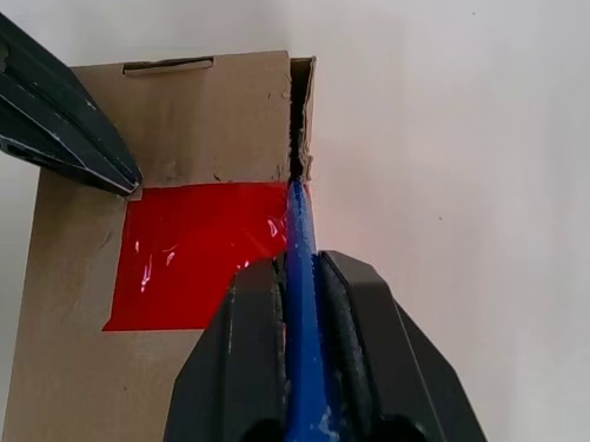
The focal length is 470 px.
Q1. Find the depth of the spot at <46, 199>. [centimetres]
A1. 14.6 centimetres.

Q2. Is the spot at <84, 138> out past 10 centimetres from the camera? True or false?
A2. True.

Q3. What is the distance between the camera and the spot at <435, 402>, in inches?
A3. 2.4 inches.

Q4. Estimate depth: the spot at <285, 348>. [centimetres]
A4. 6.9 centimetres.

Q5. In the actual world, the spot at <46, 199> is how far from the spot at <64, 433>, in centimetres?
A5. 7.1 centimetres.

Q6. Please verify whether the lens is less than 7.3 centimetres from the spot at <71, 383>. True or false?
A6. False.

